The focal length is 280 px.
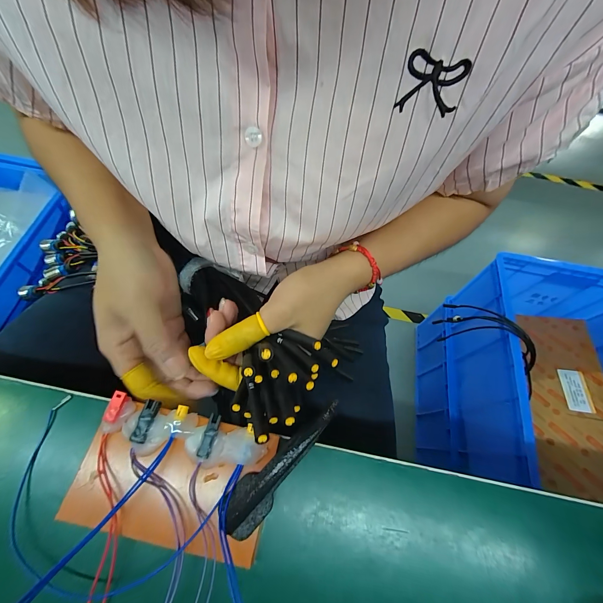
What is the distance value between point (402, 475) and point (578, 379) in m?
0.770

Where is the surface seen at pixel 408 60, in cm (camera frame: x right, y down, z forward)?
(6.0, -13.6, 15.8)

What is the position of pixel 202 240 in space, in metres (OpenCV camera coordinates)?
(-0.083, -0.052, 0.237)

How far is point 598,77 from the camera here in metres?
0.182

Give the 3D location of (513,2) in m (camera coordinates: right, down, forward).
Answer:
(0.103, -0.145, 0.137)

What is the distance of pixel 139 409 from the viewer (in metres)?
0.193

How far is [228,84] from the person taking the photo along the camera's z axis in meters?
0.178

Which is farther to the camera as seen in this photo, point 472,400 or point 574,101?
point 472,400

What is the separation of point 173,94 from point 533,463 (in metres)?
0.680

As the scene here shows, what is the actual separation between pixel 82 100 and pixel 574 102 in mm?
326

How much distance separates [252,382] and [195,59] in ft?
0.676

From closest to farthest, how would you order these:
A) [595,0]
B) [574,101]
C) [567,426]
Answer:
1. [595,0]
2. [574,101]
3. [567,426]

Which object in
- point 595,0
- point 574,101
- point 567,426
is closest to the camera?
point 595,0

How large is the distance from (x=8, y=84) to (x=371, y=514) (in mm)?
424

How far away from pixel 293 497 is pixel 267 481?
0.150 ft

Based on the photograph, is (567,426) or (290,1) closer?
(290,1)

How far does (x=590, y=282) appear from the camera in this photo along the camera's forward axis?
668mm

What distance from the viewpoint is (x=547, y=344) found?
729 mm

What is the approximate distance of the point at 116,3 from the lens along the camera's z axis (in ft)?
0.497

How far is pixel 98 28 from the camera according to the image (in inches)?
6.12

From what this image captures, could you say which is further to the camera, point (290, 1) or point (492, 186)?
point (492, 186)

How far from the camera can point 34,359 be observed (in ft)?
1.017

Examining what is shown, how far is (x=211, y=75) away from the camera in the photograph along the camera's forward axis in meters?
0.174
